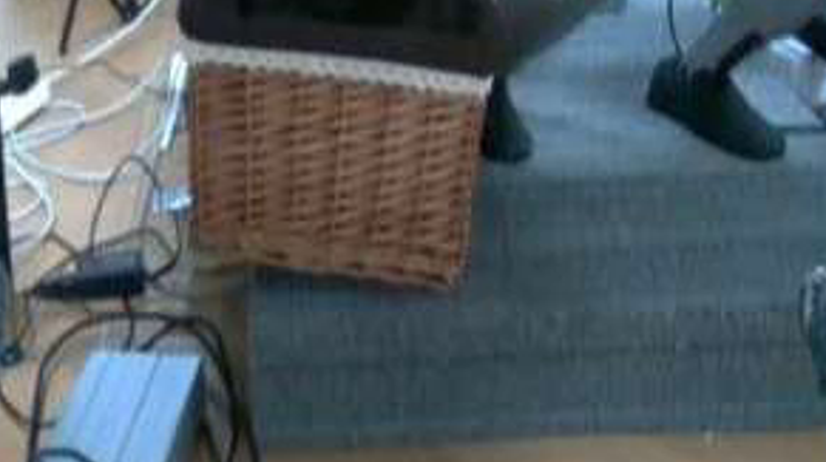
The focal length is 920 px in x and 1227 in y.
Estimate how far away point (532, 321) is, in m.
0.95
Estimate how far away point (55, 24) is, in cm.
207.5
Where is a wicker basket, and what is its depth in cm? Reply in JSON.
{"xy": [333, 165], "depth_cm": 93.5}
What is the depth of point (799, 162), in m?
1.16
